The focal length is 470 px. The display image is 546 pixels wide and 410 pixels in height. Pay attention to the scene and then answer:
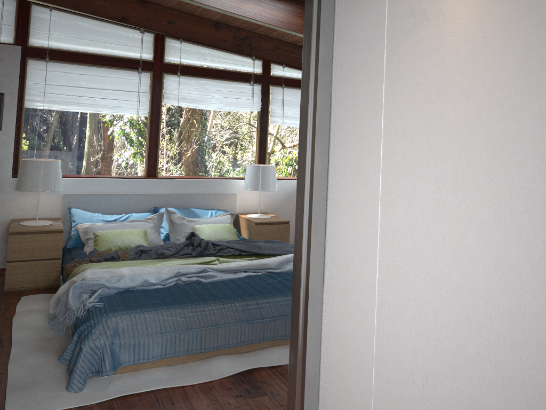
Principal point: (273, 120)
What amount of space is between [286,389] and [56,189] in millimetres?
2792

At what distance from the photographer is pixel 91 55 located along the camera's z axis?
4969 millimetres

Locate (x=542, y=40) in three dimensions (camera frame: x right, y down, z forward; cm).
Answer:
(46, -14, 80)

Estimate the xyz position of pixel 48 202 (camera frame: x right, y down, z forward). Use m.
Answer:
(-2.23, 0.81, 4.63)

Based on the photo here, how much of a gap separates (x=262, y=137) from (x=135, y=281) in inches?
116

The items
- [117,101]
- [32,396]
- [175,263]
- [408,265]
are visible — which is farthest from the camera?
[117,101]

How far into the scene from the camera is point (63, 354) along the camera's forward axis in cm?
264

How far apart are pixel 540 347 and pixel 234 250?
343cm

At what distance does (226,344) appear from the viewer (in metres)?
2.89

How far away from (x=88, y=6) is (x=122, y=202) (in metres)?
2.12

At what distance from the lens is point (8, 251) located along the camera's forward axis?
12.8ft

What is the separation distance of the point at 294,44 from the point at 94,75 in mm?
2535

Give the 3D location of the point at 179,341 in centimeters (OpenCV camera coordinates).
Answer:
(-55, 131, 276)

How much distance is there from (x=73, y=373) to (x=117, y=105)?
3056 mm

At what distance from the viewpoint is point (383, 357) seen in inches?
43.1

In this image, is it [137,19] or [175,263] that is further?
[137,19]

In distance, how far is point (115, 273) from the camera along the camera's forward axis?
3.29 m

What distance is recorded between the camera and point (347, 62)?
4.27 ft

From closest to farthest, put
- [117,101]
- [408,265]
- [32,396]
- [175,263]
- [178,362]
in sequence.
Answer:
[408,265], [32,396], [178,362], [175,263], [117,101]

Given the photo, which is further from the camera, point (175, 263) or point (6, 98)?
point (6, 98)

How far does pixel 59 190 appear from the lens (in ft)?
14.1

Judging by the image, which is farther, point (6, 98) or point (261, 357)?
point (6, 98)

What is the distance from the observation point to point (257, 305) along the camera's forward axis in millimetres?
3109
